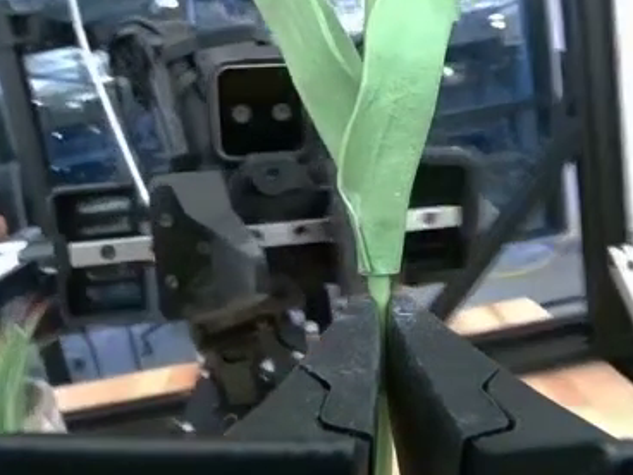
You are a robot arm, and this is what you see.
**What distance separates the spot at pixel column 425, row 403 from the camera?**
7.1cm.

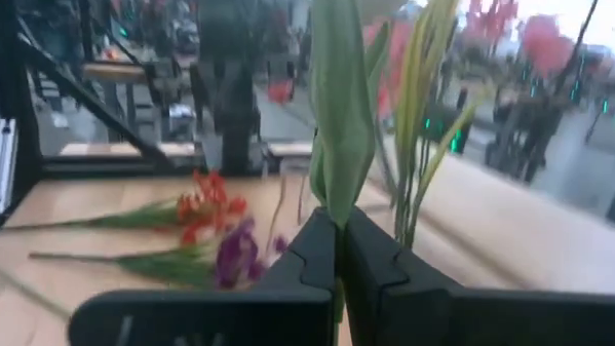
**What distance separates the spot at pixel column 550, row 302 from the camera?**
3.5cm.

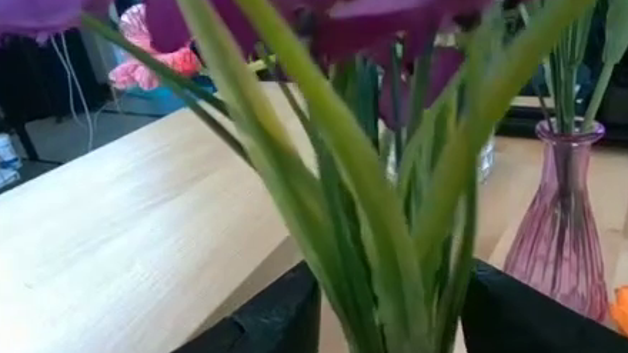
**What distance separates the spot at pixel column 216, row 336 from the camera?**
6.7cm.

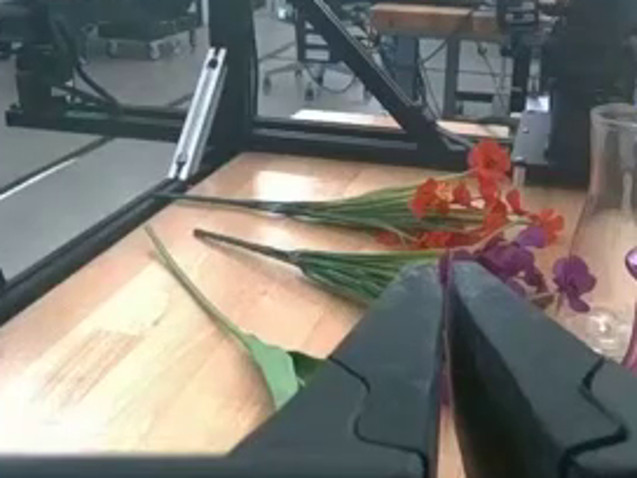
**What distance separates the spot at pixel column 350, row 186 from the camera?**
71.6cm.

